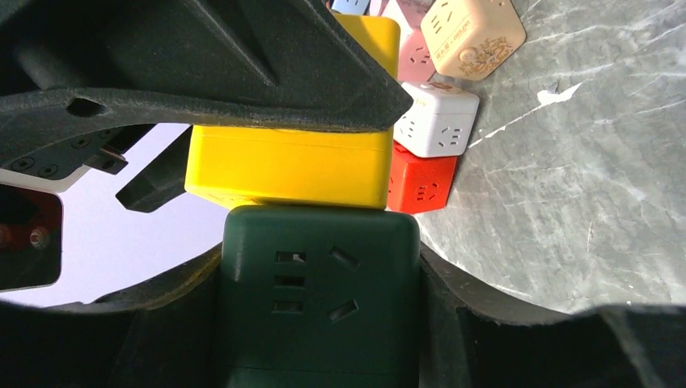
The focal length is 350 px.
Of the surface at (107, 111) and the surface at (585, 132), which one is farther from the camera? The surface at (585, 132) sits farther back.
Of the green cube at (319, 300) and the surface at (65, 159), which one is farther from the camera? The surface at (65, 159) sits farther back.
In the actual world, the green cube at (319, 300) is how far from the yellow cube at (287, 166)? Just about 3.7 cm.
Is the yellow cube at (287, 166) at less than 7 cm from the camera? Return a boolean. false
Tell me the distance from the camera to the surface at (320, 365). The surface at (320, 365) sits about 9.0 cm away.
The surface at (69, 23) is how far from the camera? 8.7 cm from the camera.
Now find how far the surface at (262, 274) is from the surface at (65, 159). I get 9.7 cm.
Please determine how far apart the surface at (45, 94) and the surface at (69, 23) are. The distance is about 2.1 cm.
